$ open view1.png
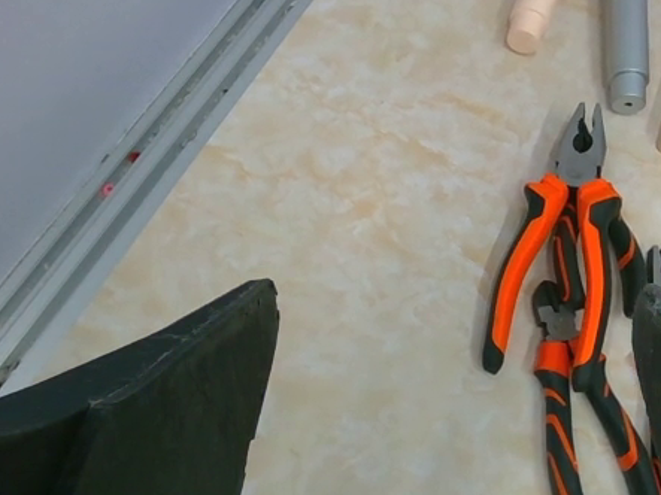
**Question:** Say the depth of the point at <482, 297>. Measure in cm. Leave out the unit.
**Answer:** 39.4

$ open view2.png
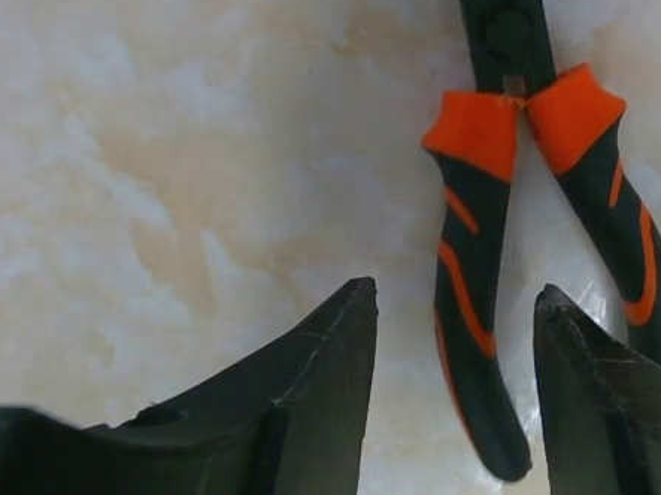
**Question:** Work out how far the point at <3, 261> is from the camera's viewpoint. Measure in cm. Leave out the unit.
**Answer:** 17.2

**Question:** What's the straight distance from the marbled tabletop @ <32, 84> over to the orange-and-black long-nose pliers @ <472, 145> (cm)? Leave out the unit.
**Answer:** 10.1

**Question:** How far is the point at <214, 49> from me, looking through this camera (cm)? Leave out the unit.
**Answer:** 15.1

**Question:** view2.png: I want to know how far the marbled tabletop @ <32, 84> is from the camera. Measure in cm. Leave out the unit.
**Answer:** 15.8

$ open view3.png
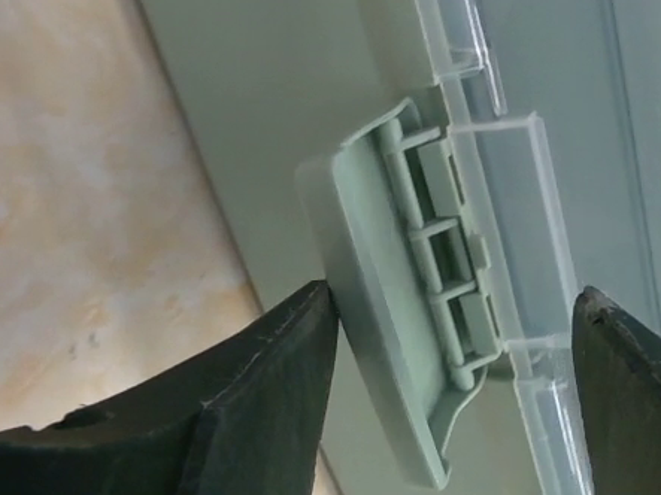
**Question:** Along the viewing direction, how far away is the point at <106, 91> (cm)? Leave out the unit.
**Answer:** 21.6

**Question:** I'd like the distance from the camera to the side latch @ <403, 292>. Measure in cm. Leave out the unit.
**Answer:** 16.3

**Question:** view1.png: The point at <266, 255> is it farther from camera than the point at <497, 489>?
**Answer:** Yes.

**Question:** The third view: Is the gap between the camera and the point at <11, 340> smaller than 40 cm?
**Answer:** Yes.

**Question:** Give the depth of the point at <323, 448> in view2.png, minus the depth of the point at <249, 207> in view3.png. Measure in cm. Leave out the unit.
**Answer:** -15.1

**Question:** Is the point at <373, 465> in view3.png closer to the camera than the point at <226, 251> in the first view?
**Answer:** Yes.

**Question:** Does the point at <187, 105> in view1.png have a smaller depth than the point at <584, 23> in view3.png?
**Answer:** No.

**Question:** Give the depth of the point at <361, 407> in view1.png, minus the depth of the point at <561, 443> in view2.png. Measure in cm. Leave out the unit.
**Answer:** 27.3

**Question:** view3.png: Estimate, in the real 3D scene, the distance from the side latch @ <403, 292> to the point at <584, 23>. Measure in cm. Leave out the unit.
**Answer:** 8.8

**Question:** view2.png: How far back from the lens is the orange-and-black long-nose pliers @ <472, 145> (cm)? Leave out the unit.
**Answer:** 13.2

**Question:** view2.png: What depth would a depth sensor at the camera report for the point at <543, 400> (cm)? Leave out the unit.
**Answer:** 11.8

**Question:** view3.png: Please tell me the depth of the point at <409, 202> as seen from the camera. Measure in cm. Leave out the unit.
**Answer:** 16.2

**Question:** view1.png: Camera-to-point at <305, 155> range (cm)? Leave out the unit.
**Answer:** 43.8

